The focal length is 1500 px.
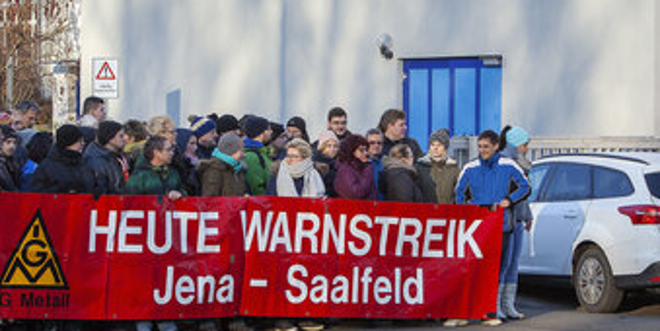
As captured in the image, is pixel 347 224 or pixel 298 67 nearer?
pixel 347 224

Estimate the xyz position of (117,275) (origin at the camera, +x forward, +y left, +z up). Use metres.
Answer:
(13.68, 1.92, -1.00)

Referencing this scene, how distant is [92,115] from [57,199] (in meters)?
4.52

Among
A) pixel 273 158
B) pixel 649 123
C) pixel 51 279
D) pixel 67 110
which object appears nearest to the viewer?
pixel 51 279

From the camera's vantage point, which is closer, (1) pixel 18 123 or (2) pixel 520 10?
(1) pixel 18 123

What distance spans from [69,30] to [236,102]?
11.5 m

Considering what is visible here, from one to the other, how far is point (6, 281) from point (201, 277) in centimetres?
178

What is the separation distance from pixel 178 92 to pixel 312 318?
57.0ft

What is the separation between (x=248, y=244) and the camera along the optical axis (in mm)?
14158

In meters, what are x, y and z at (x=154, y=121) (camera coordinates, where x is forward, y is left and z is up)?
(14.19, 1.65, 0.41)

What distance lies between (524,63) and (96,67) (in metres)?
7.31

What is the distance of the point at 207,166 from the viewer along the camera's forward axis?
46.8ft

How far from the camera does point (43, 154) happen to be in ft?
46.7

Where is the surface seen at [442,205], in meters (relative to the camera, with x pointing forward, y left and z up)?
(14.99, -1.13, -0.40)

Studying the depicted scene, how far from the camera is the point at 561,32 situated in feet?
82.4

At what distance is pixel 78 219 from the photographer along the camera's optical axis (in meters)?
13.5

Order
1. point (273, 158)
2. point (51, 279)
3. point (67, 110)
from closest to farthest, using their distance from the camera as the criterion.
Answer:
point (51, 279) → point (273, 158) → point (67, 110)

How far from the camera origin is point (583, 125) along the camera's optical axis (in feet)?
81.2

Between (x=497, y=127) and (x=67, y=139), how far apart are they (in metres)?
13.8

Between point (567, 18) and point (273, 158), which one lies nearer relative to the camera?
point (273, 158)

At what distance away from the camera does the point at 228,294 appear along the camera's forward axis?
46.2 ft

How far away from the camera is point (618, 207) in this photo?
51.1 feet

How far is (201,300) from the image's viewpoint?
13.9 metres
